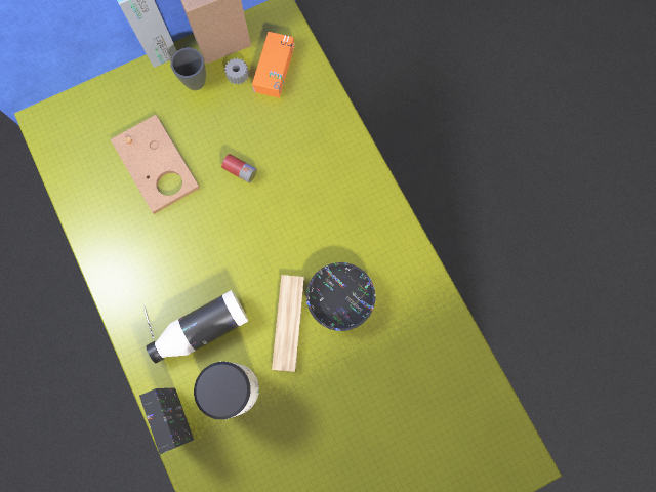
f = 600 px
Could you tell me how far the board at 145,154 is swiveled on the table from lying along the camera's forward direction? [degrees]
32
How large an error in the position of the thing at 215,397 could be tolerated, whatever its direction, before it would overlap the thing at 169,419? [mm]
42
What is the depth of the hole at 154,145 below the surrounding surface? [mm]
4
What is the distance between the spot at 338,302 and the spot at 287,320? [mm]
81
